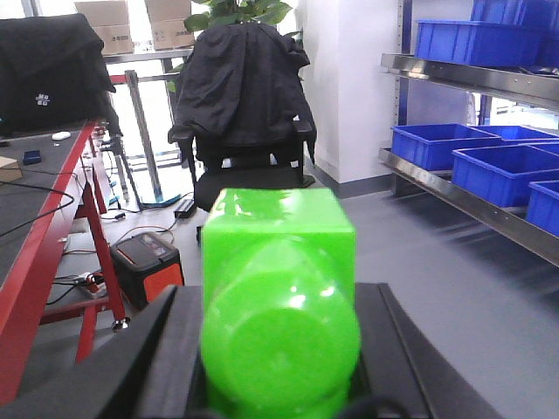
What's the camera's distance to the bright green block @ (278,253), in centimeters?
around 8.6 centimeters
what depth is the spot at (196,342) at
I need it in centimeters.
around 9.0 centimeters
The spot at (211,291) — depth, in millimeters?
around 86 millimeters
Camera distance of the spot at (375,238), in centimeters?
around 228.3 centimeters
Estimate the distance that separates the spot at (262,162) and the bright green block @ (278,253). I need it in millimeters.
around 2234 millimeters
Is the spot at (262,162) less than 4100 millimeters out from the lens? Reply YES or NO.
YES
